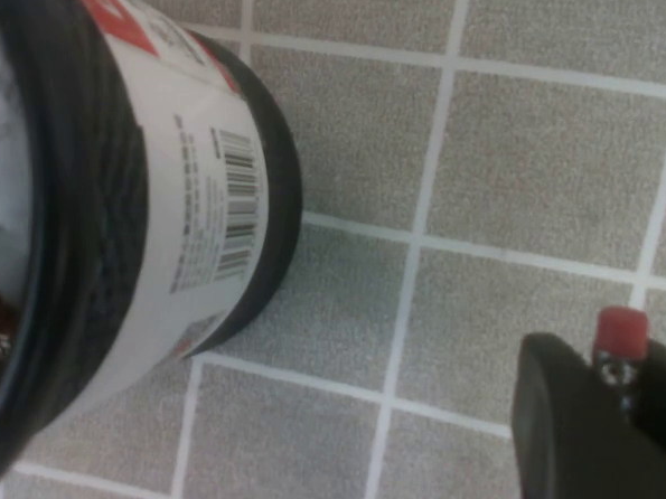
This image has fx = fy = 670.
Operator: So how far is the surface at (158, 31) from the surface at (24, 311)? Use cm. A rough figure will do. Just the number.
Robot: 5
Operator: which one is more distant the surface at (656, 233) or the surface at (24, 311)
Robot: surface at (656, 233)
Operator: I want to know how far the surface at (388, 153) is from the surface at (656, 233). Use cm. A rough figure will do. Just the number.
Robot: 6
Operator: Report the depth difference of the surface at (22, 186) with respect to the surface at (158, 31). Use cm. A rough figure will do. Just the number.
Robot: -3
